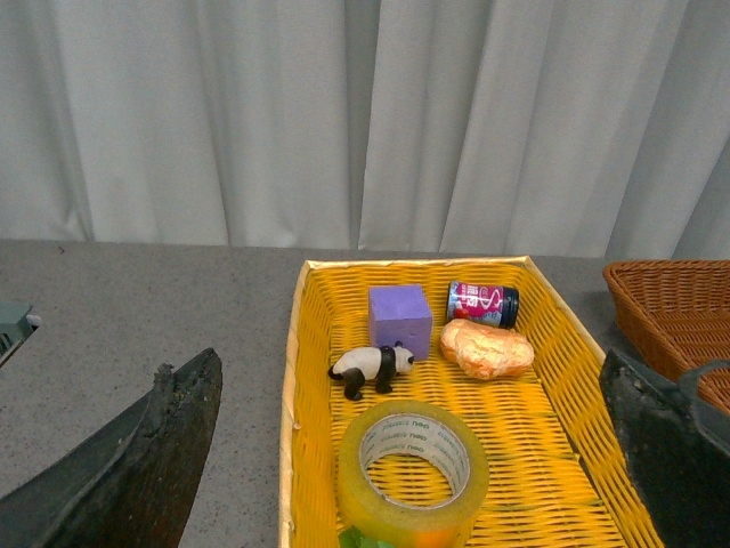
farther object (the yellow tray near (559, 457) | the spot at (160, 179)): The spot at (160, 179)
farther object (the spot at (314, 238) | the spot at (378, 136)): The spot at (314, 238)
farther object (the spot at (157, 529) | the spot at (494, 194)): The spot at (494, 194)
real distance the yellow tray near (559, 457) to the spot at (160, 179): 59.5cm
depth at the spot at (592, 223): 68.8cm
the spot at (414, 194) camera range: 65.2cm
